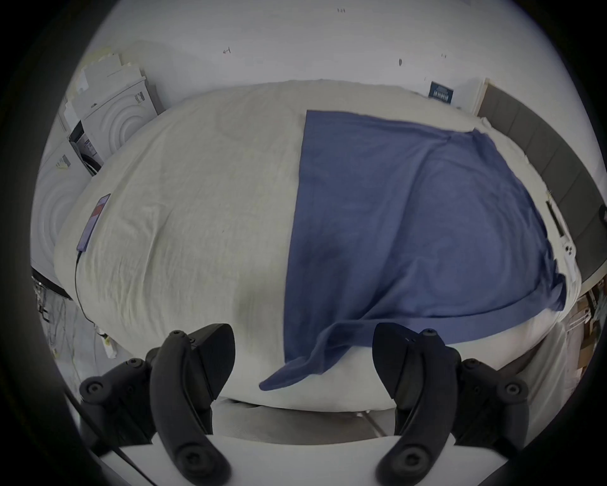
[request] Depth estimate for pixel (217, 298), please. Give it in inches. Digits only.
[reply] 6.0
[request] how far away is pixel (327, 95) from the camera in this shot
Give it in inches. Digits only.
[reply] 17.3
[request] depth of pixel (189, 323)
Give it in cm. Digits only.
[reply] 14.0
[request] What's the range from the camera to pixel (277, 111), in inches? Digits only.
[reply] 14.2
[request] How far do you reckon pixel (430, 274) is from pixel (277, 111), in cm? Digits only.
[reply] 45.8
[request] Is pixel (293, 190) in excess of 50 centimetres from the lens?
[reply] no
